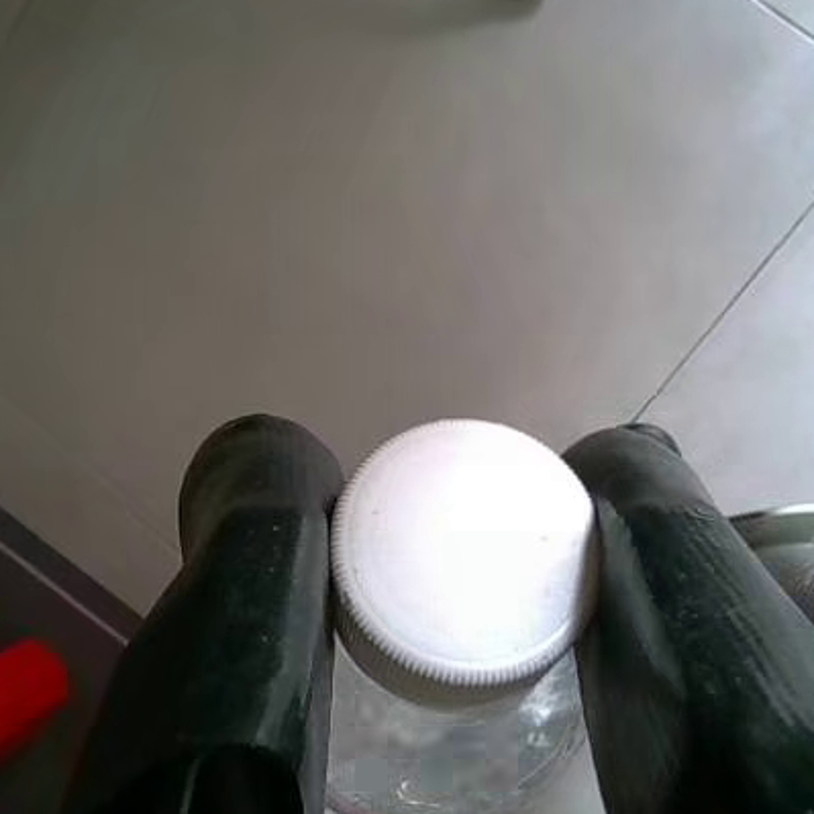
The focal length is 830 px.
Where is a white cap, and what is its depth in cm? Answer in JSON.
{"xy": [462, 525], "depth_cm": 7.9}
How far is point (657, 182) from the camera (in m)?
0.601
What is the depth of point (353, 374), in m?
0.658
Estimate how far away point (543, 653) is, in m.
0.075
